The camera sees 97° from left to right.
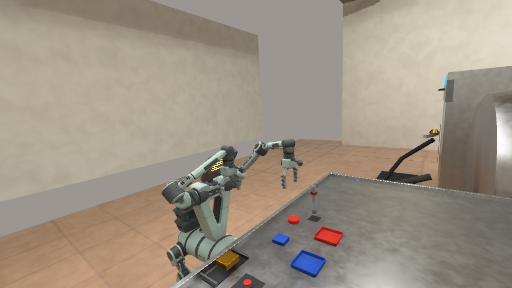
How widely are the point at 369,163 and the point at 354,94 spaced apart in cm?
293.0

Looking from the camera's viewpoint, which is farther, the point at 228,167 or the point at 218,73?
the point at 218,73

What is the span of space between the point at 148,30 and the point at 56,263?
6.03m

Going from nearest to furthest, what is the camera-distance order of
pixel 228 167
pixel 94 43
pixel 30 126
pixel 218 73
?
1. pixel 228 167
2. pixel 30 126
3. pixel 94 43
4. pixel 218 73

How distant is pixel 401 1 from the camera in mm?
6364

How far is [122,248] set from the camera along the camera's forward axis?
2.68 m

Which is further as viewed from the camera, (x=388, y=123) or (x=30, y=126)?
(x=388, y=123)

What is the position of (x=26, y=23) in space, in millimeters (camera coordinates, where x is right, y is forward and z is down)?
(-4548, 4527, -2388)

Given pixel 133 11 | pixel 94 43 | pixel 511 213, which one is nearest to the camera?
pixel 511 213

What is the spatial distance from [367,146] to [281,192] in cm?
474.5

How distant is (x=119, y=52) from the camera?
5868mm

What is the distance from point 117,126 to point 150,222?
374.9cm

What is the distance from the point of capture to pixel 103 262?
244.6 centimetres

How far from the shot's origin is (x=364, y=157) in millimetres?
6129

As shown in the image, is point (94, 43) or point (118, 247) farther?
point (94, 43)

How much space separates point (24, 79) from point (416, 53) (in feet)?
30.64

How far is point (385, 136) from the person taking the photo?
23.546ft

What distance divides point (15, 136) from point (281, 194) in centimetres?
531.2

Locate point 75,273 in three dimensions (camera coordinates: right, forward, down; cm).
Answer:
(-181.8, 230.1, 130.4)

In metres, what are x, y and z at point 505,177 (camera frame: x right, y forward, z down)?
(1.766, 1.617, 0.237)

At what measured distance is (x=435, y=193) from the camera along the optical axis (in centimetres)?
161.8

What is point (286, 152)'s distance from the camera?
1260mm

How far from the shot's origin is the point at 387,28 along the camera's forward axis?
6.67 meters
